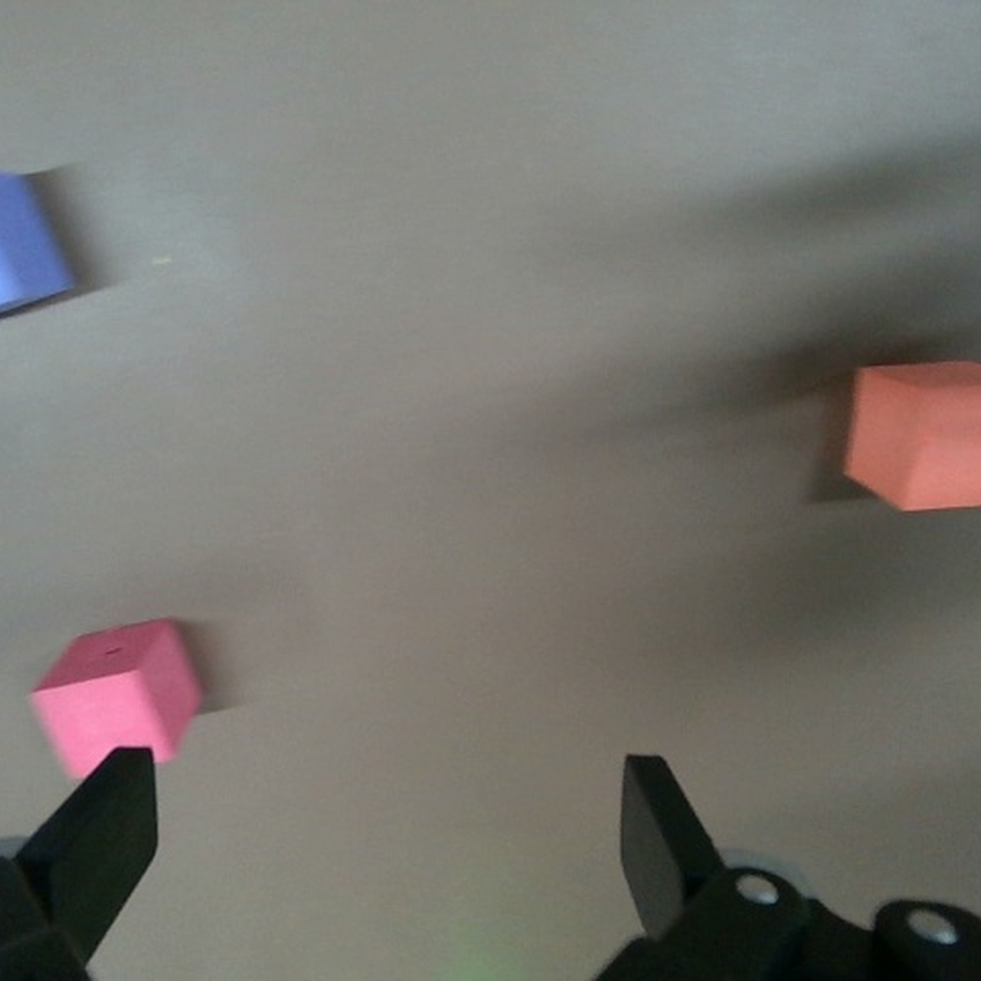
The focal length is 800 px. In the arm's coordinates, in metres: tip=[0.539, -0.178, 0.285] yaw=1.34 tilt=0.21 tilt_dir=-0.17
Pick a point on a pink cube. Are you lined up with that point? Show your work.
Pink cube: at (117, 691)
Spot straight below the gripper: (413, 456)
Gap right in the picture ≈ -0.160 m
Gap up in the picture ≈ -0.113 m
Picture right, in the arm's axes = (cos(yaw), sin(yaw)) = (cos(1.34), sin(1.34)) = (0.229, 0.973)
Picture up, in the arm's axes = (-sin(yaw), cos(yaw)) = (-0.973, 0.229)
Move = gap right * picture right + gap up * picture up = -0.160 * (0.229, 0.973) + (-0.113) * (-0.973, 0.229) = (0.073, -0.182) m
Target = tip + move = (0.539, -0.178) + (0.073, -0.182) = (0.612, -0.360) m
Length of the move = sqrt(0.073^2 + (-0.182)^2) = 0.196 m
Lined up (within 0.02 m)? 0.196 >= 0.02, so no
